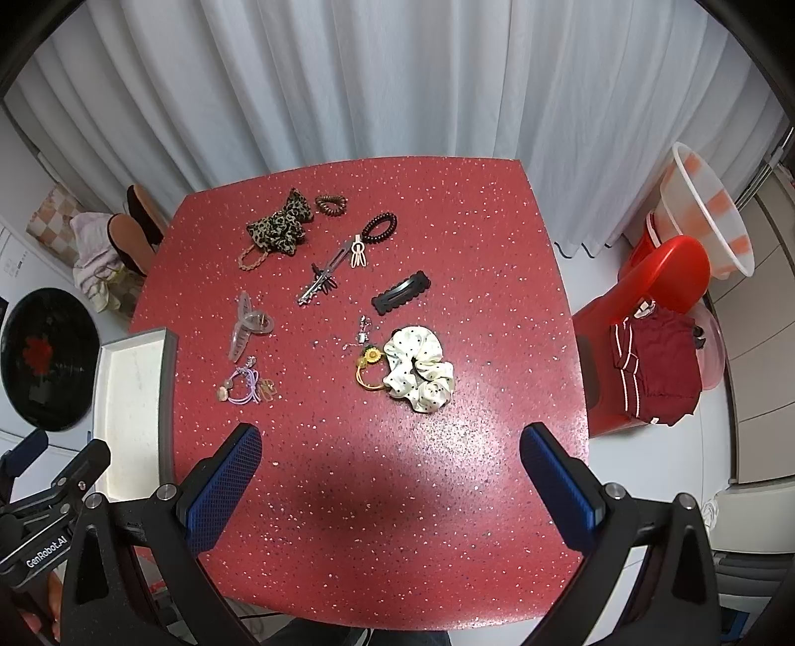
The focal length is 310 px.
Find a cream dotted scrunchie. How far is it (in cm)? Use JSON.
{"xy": [415, 346], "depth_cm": 33.7}
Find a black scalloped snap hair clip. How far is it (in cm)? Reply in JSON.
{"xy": [410, 288], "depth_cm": 39.8}
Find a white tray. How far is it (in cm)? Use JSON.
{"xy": [133, 382], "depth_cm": 38.8}
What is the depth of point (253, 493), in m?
0.323
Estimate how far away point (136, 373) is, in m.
0.393
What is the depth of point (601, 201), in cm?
74.6
